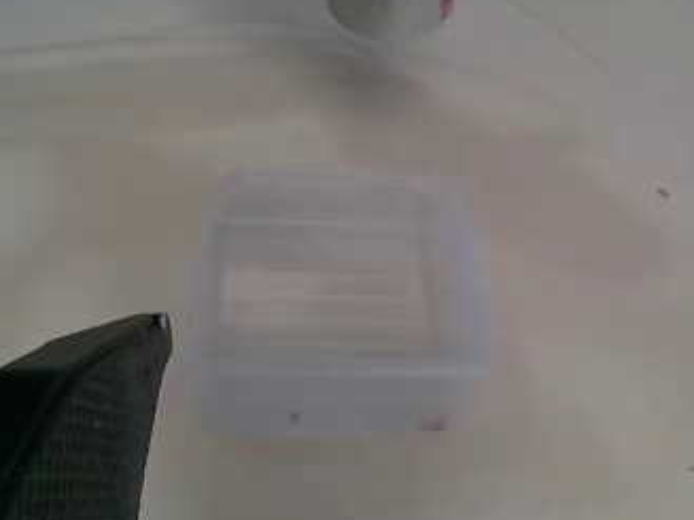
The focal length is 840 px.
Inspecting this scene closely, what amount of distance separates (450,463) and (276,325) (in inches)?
3.40

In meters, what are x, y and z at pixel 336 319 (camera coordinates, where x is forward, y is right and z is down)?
(0.330, -0.004, 0.023)

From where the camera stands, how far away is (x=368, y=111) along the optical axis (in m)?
0.440

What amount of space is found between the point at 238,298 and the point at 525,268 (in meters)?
0.124

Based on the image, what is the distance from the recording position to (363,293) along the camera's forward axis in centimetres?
34.1

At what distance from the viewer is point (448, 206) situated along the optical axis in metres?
0.387

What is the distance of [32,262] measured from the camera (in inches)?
13.54

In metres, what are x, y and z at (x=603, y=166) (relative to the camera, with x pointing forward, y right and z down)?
(0.426, 0.132, -0.048)

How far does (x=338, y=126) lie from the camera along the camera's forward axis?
0.427 meters

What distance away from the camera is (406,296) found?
13.47 inches

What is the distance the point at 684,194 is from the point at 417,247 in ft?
0.499

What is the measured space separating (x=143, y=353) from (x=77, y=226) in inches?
10.98

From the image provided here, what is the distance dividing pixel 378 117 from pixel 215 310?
0.158m

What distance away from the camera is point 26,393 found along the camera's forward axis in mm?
75

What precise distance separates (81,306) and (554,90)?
291 millimetres

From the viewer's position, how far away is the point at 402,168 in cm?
40.7

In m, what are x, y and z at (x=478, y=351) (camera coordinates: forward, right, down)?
(0.321, 0.051, 0.035)

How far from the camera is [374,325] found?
12.97 inches
